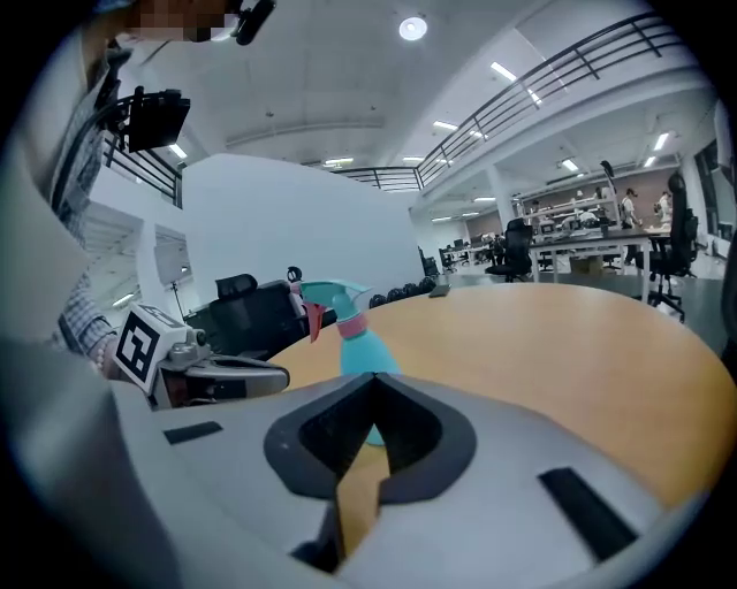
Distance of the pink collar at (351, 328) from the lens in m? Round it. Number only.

0.2

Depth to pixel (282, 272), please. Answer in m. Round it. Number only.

2.5

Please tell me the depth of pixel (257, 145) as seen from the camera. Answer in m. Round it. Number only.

2.8

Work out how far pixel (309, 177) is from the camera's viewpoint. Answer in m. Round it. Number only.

2.6

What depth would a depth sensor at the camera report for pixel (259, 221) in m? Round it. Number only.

2.3

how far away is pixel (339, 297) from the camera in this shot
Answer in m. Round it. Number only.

0.2

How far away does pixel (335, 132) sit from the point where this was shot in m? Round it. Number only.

3.2

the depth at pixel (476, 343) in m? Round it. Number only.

0.3

